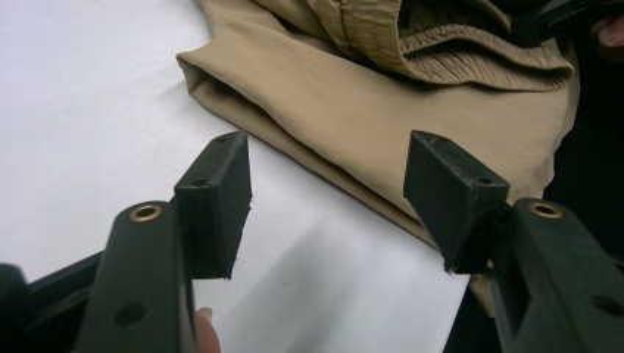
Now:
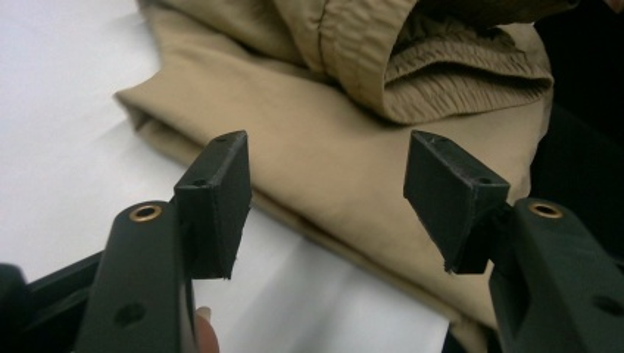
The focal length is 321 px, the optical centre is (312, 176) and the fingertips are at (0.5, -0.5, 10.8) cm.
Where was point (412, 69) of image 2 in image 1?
[435, 42]
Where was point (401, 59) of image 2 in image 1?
[424, 36]
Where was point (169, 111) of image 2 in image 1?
[227, 71]
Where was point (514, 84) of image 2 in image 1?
[532, 73]
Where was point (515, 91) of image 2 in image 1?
[535, 79]
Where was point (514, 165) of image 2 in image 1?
[537, 145]
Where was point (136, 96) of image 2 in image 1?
[196, 57]
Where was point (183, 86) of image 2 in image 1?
[235, 53]
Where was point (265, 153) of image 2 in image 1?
[309, 115]
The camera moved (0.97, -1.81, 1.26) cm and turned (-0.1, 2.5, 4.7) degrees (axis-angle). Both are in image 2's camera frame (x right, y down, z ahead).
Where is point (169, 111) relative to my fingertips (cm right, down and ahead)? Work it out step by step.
Match in image 1: (227, 71)
Lens distortion: small
Corrected for the turn = (227, 71) rotated by (0.1, -2.5, -4.7) degrees = (203, 77)
Disparity in x = 203 - 169 = 34 px
Pixels from centre = 203 - 312 = -109 px
Depth = (focal length × move right - pixels from centre × move ahead) / disparity = (321 × 0.97 - (-109) × 1.26) / 34 = (311.37 - (-137.34)) / 34 = 448.71 / 34 = 13.2 cm
Right of the camera = (x - centre x) × depth / focal length = (169 - 312) × 13.2 / 321 = -5.9 cm
Down from the camera = (y - centre y) × depth / focal length = (111 - 176) × 13.2 / 321 = -2.7 cm
From the fingertips = (right, down, depth) - fingertips = (-5.9, -2.7, 13.2) - (0.5, -0.5, 10.8) = (-6.4, -2.2, 2.4) cm
Between the fingers? no
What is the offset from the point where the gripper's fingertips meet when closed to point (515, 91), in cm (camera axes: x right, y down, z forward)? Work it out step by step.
Match in image 1: (535, 79)
Lens distortion: too large to triangulate
Depth ≈ 21.9 cm
Right of the camera ≈ 14.1 cm
Down from the camera ≈ -5.9 cm
From the fingertips = (right, down, depth) - fingertips = (14.1, -5.9, 21.9) - (0.5, -0.5, 10.8) = (13.6, -5.4, 11.1) cm
Between the fingers? no
